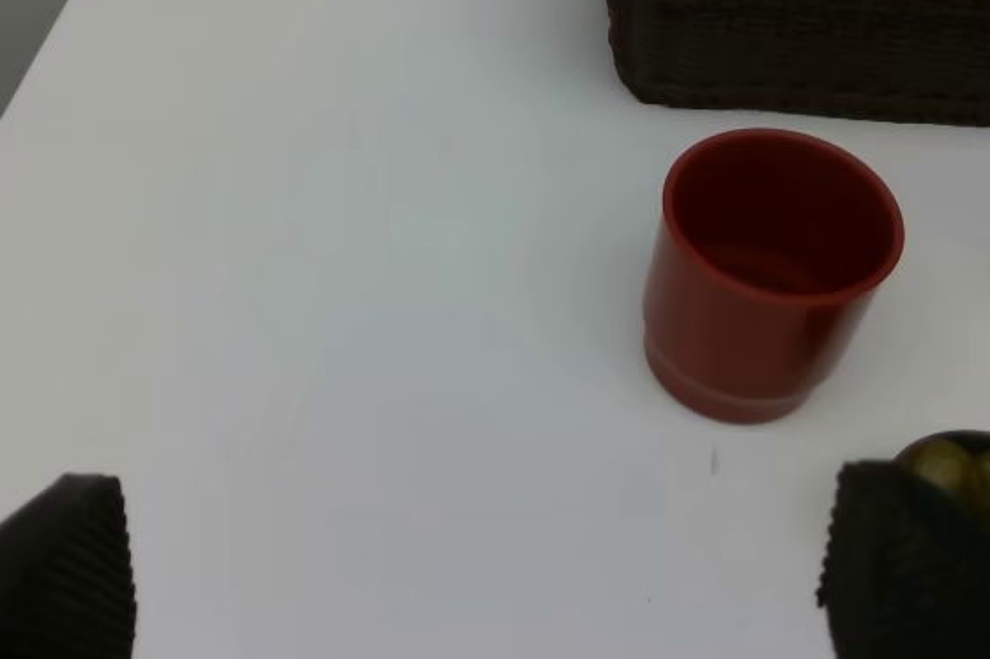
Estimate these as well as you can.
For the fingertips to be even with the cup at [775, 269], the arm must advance 11.5 inches.
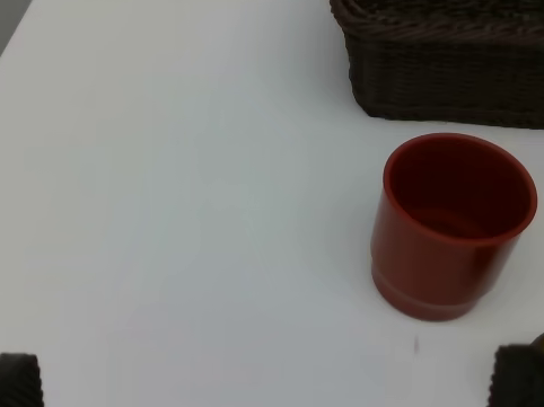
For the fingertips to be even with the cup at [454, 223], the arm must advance 11.5 inches.
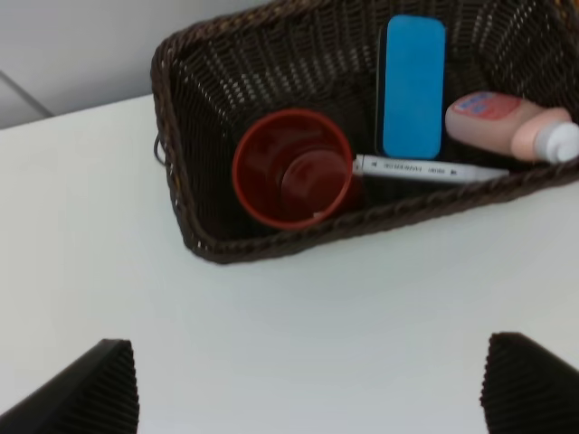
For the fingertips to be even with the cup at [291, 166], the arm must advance 12.8 inches.
